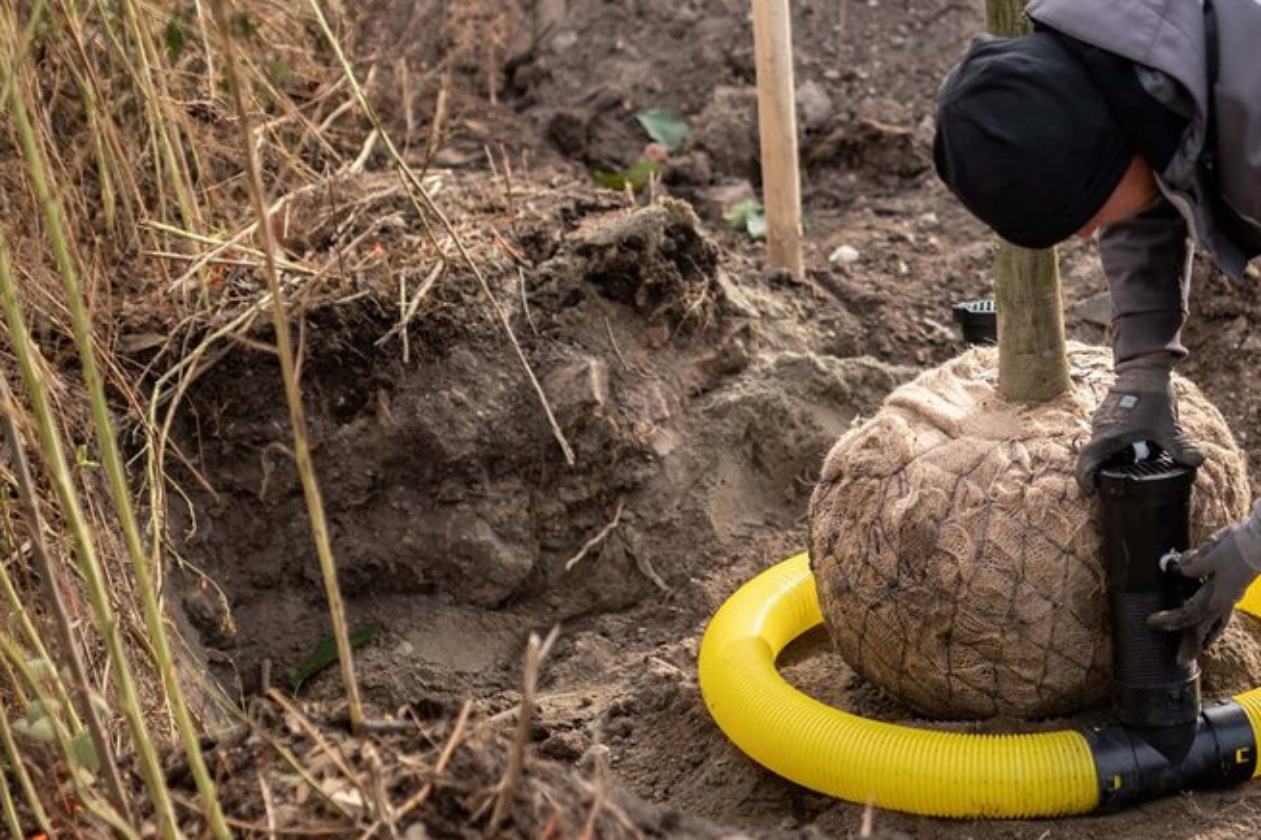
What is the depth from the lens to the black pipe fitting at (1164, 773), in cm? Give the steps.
Opposite edges: (1095, 771), (1255, 738)
True size across the line of sight ≈ 27.6 cm
Size in the image = √((1255 - 1095)² + (771 - 738)²) = 163 px
Focal length ≈ 1680 px
Distance from the camera = focal length · true size / size in the image = 1680 · 27.6 / 163 = 284.5 cm
